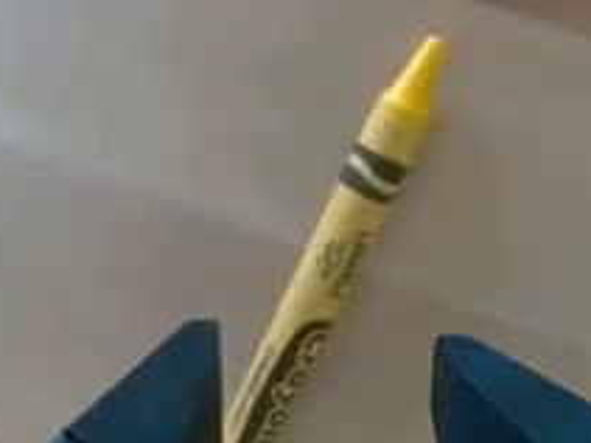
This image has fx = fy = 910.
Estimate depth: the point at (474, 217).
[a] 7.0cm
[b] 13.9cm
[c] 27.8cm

[b] 13.9cm

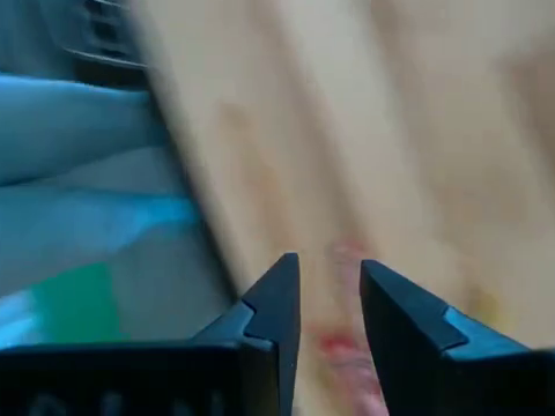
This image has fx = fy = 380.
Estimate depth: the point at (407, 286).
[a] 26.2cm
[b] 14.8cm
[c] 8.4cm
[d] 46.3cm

[c] 8.4cm

